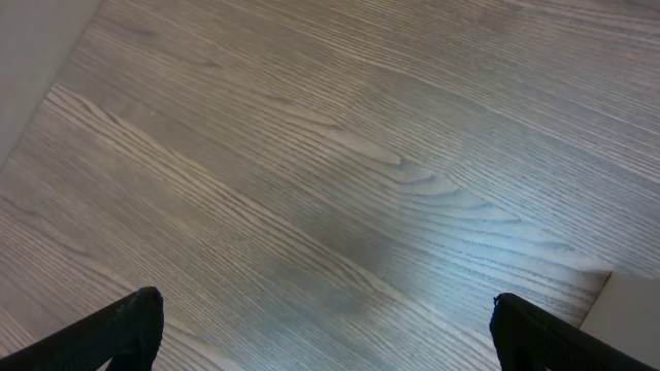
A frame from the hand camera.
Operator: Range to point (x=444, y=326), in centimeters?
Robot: 33.3 centimeters.
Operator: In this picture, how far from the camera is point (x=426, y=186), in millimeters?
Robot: 355 millimeters or so.
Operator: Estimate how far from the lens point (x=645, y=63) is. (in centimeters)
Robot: Looks like 33.4 centimeters.
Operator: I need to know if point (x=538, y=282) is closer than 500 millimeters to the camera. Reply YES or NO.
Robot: YES
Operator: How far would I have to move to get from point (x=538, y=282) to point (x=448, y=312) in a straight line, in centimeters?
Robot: About 9.2 centimeters apart.
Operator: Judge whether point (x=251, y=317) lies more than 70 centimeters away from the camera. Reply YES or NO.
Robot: NO
